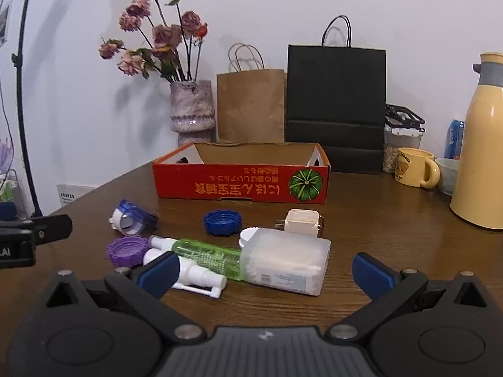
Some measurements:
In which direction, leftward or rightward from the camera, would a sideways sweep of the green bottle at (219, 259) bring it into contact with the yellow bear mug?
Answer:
rightward
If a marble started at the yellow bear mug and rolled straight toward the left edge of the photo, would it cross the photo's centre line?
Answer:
yes
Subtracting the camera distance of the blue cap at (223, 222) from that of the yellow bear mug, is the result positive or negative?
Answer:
positive
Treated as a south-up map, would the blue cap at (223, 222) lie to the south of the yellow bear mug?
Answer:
no
